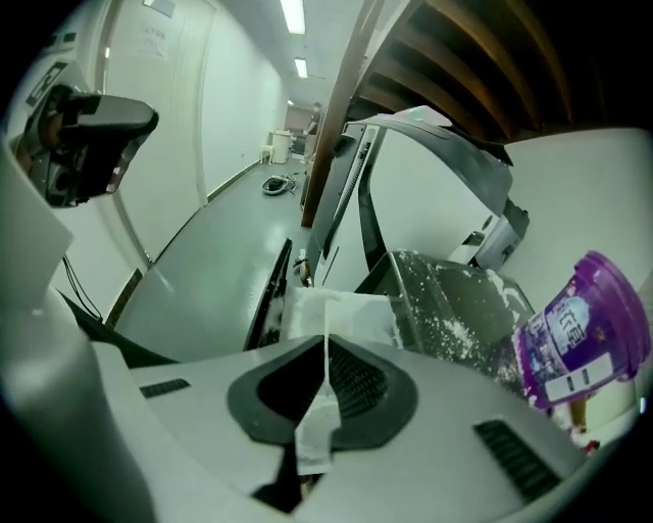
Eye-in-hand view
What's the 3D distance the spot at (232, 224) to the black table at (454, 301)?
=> I get 71 inches.
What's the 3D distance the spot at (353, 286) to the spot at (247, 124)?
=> I get 129 inches.
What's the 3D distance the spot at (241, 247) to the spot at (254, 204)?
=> I get 32 inches.
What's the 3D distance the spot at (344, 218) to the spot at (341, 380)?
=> I get 20 inches.
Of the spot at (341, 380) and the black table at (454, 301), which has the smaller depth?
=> The spot at (341, 380), it seems.
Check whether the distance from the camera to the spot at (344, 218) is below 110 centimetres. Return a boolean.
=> true
